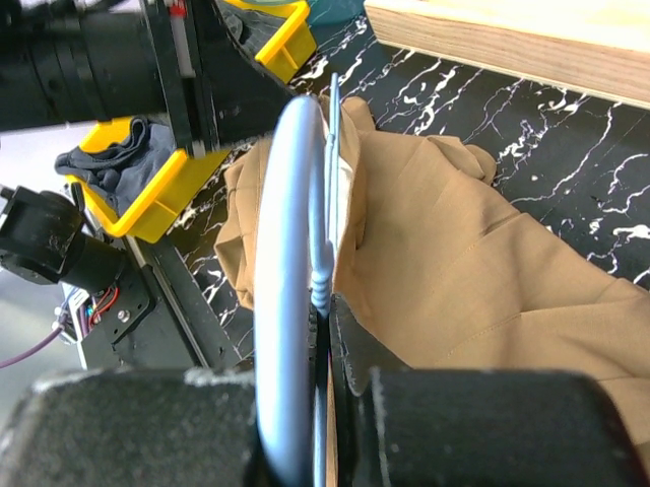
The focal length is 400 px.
So how far away from us is the spot at (x=435, y=29) in this picture? Give it in mm.
397 millimetres
Which object has the greater depth, the spot at (x=4, y=212) or the spot at (x=237, y=125)?
the spot at (x=4, y=212)
Along the viewing direction, how far away is the spot at (x=418, y=160)? Give it in mm.
304 millimetres
I want to know how far the spot at (x=234, y=70) is from the camera. Give it in mm.
241 millimetres
What distance separates the spot at (x=367, y=144) from the camera? Give it in mm.
346 millimetres
Please tell me the depth of the spot at (x=499, y=340) as seen from the camera. Give it in mm.
226 millimetres
Measure the straight-line distance from the spot at (x=418, y=160) to the spot at (x=499, y=340). Give it in mm.
145 millimetres
